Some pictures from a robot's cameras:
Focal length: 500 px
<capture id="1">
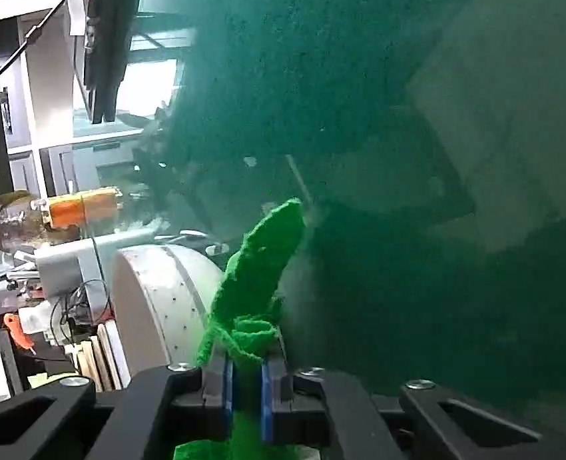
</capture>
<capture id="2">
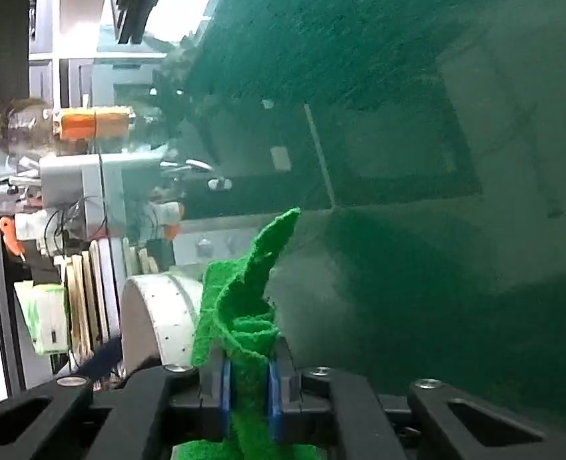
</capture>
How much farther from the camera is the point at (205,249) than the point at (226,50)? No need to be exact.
around 0.06 m
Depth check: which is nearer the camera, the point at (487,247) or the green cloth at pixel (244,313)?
the point at (487,247)
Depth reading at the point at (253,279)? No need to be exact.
around 0.15 m
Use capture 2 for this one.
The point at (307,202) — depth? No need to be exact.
around 0.20 m
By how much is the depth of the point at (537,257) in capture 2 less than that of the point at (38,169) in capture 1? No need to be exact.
1.45 m
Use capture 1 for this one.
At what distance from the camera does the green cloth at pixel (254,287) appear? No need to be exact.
around 0.15 m
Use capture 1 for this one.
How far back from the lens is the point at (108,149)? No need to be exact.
around 0.48 m
